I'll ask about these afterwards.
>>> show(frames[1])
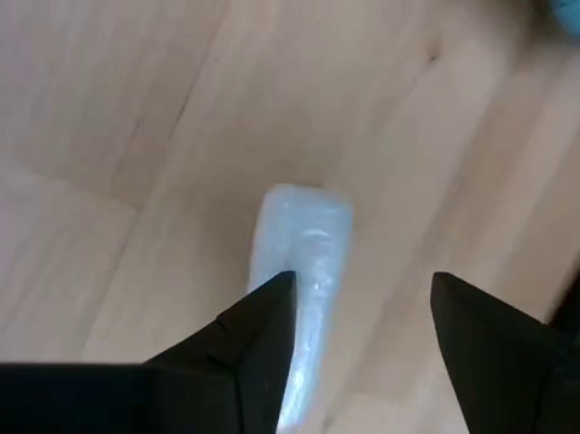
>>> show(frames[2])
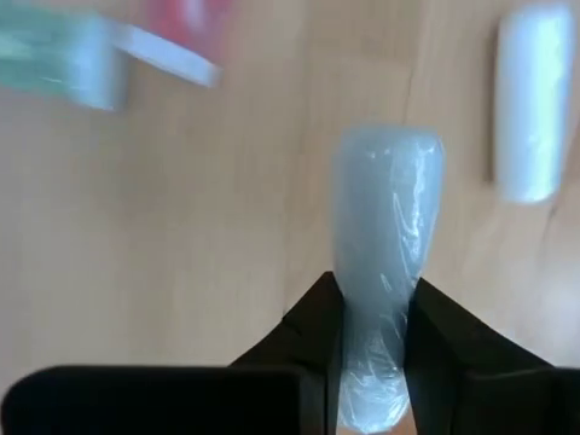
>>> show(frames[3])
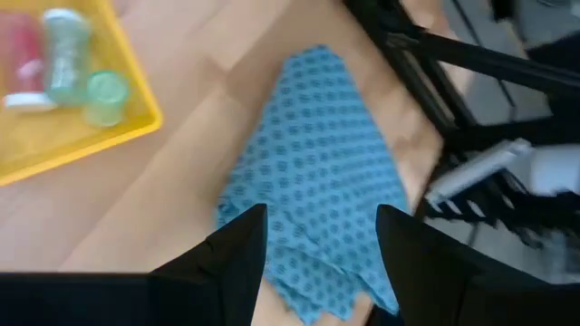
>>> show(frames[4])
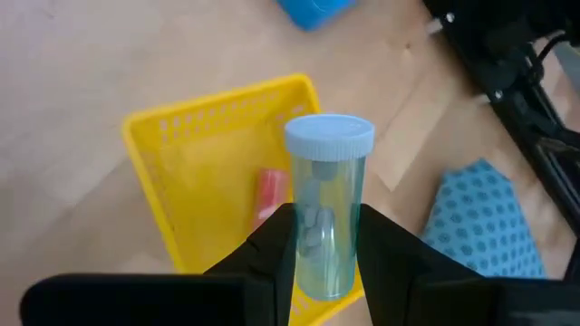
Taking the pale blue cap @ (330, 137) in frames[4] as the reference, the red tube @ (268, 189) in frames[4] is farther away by 14.7 centimeters.
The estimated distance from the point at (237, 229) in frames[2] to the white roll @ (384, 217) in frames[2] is 10.9 centimeters.
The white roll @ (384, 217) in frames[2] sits 7.9 centimeters from the camera.
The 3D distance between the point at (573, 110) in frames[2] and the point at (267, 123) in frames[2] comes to 17.3 centimeters.
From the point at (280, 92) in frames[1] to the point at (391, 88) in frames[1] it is 4.5 centimeters.
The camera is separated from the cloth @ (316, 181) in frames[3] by 30.2 centimeters.
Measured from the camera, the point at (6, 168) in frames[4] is 17.4 centimeters away.
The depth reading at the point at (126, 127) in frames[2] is 15.7 centimeters.
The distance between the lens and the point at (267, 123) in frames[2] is 16.9 centimeters.
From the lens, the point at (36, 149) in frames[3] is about 22.4 centimeters away.
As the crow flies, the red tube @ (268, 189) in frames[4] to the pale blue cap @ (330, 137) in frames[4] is 15.2 centimeters.
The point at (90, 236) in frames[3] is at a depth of 24.2 centimeters.
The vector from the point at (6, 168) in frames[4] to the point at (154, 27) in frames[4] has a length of 13.1 centimeters.
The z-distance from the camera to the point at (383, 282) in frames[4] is 7.4 centimeters.
